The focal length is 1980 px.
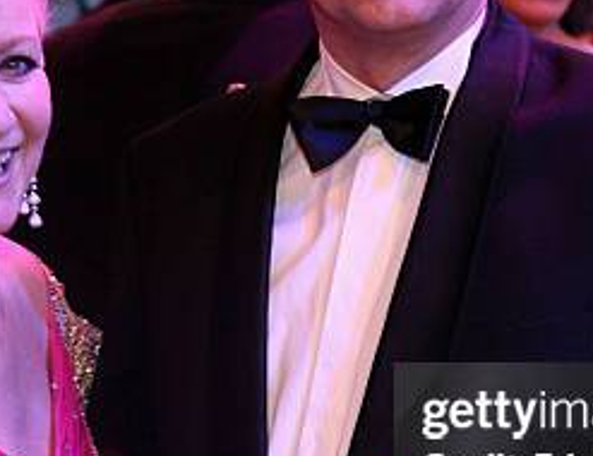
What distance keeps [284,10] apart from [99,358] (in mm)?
1253

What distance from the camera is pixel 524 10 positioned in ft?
11.2

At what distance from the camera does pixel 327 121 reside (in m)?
1.88

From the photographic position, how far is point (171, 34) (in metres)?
3.17

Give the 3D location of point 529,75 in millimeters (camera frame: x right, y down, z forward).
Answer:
(217, -142, 1858)

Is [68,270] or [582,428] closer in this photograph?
[582,428]

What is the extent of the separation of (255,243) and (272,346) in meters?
0.10

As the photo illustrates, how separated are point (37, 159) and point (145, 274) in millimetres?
155

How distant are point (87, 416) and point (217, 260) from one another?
27cm

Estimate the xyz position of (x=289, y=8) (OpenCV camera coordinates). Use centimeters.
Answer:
(-1, -35, 315)

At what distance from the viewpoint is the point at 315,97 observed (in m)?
1.91

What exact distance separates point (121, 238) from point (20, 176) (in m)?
0.15

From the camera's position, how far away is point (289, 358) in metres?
1.84

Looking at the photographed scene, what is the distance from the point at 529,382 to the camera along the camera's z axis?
5.59 feet

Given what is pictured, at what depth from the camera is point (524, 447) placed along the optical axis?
1732 mm

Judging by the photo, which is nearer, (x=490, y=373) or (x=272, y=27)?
(x=490, y=373)

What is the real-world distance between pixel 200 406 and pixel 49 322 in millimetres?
337

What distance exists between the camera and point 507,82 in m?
1.84

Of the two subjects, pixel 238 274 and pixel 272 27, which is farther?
pixel 272 27

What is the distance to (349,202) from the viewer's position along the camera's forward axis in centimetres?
187

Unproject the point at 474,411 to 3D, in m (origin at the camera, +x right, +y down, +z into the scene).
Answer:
(0.15, 0.16, 1.71)
